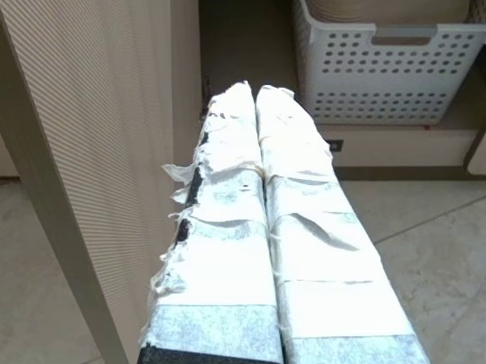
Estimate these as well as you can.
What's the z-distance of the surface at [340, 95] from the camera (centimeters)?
84.4 centimeters
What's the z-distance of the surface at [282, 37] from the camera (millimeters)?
1014 millimeters
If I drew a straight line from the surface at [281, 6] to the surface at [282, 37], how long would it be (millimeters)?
89 millimeters
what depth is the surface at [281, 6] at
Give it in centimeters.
106.4 centimeters
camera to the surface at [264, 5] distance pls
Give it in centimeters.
107.3 centimeters
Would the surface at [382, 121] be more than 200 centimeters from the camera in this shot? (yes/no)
no
